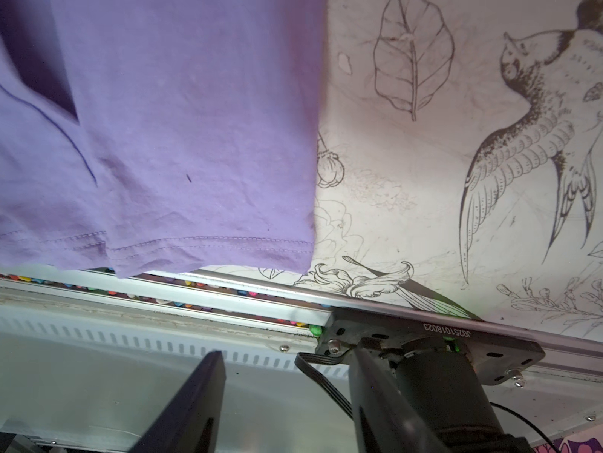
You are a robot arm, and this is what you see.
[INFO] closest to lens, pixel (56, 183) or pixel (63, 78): pixel (63, 78)
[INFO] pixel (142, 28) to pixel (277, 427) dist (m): 0.474
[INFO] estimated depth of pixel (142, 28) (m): 0.102
